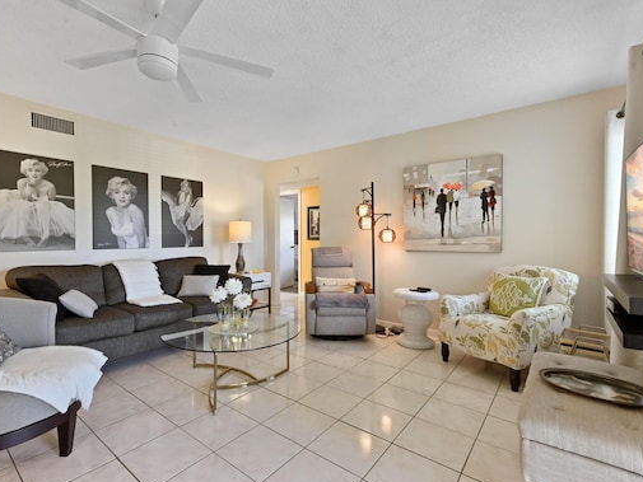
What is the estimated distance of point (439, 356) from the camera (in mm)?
3220

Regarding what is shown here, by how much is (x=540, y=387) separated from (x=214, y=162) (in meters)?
4.42

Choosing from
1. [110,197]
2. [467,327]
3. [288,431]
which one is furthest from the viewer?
[110,197]

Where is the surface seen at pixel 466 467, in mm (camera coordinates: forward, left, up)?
(1709, -728, -1160)

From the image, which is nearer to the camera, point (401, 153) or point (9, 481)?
point (9, 481)

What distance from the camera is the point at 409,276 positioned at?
13.5 ft

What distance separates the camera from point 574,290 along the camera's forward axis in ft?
9.64

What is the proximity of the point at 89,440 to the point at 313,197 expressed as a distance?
5438 mm

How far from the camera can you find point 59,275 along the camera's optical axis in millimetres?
2741

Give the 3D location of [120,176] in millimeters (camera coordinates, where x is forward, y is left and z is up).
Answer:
(3486, 2373, 761)

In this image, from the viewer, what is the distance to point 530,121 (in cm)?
337

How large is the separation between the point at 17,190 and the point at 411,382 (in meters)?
3.94

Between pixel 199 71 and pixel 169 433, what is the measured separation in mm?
2552

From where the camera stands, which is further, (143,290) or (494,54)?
(143,290)

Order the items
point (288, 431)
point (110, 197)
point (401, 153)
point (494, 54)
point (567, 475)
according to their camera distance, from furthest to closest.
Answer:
point (401, 153) → point (110, 197) → point (494, 54) → point (288, 431) → point (567, 475)

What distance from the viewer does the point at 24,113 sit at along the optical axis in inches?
108

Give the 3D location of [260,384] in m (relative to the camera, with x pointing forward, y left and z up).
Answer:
(2.49, 0.50, -1.15)

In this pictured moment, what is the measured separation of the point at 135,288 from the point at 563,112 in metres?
4.58

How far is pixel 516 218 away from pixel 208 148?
13.0 ft

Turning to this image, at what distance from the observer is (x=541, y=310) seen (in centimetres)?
264

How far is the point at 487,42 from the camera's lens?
2263 mm

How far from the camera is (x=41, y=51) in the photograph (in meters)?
2.03

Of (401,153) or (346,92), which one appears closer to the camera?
(346,92)
